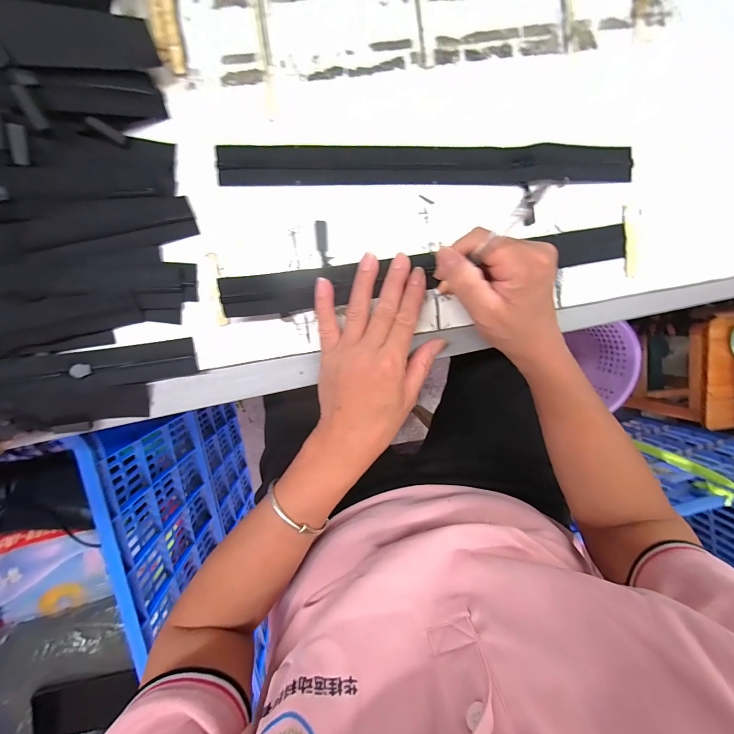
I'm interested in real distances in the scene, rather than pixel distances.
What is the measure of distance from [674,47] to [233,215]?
406mm

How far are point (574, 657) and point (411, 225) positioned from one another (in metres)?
0.309

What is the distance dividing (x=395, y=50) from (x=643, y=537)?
1.515 feet

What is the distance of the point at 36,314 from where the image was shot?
252mm

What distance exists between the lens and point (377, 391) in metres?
0.262

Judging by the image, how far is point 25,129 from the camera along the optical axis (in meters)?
0.222

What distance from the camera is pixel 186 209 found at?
0.275 metres

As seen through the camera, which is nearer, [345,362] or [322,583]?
[345,362]

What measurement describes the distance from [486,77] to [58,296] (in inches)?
14.91

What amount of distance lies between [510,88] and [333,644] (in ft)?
1.408

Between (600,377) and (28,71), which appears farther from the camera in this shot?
(600,377)

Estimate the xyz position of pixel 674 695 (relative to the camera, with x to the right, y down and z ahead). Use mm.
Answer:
(145, 154, 161)

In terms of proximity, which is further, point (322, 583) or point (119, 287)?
point (322, 583)

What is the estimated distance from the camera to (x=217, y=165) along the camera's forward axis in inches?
10.76

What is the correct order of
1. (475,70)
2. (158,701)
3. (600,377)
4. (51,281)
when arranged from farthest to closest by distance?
(600,377), (475,70), (51,281), (158,701)

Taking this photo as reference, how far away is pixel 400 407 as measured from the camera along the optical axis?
274mm

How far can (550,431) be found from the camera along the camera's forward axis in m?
0.316

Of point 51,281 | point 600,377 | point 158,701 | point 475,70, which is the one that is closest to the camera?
point 158,701

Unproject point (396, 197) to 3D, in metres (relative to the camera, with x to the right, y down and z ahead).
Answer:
(0.025, -0.144, 0.288)

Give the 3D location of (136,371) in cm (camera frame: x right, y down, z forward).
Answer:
(-18.9, 0.3, 28.0)

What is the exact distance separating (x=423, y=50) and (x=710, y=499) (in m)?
0.857

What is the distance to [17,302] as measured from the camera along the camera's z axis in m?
0.245

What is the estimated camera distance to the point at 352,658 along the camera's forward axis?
0.652ft
